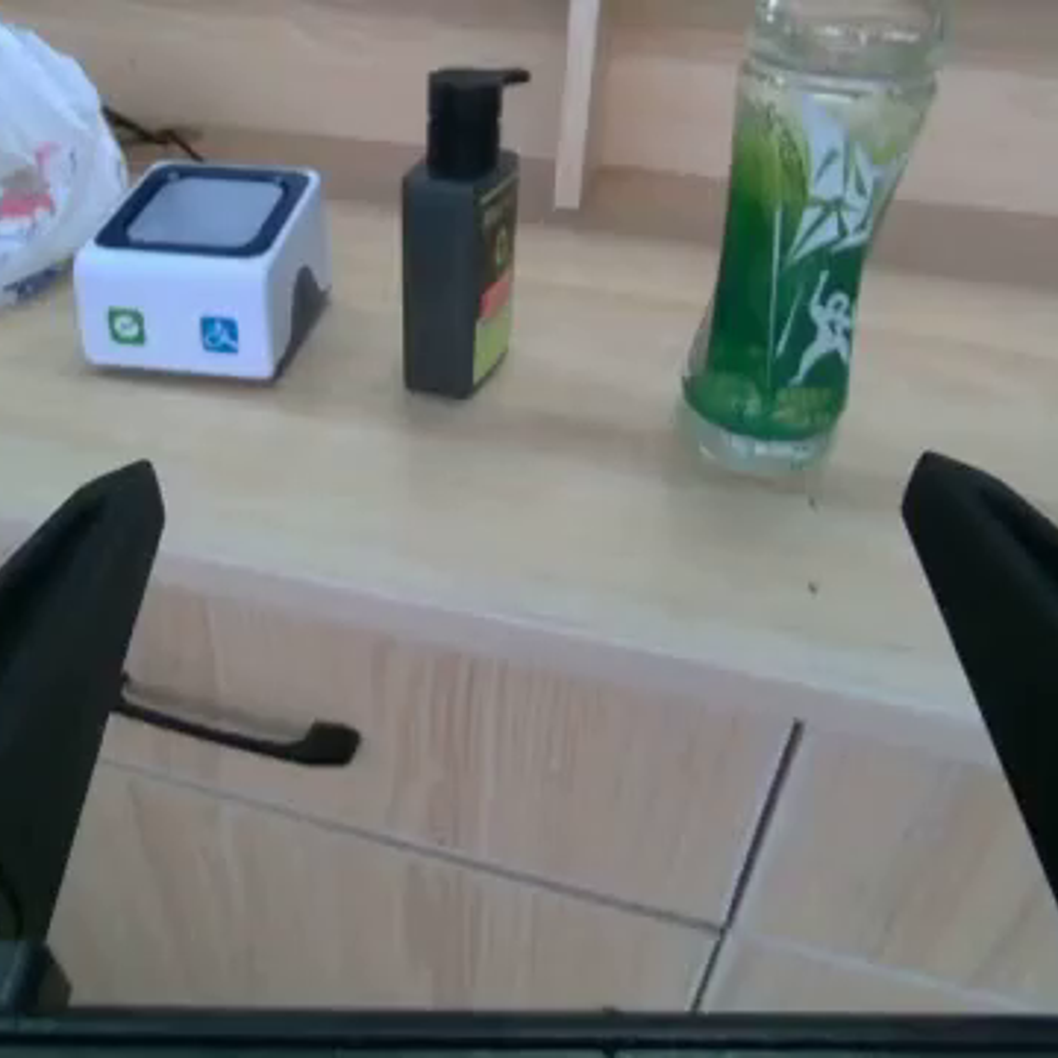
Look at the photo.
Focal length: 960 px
**Question:** How long is the bottle near [462, 186] at its longest point? Roughly is fine.
**Answer:** 14 cm

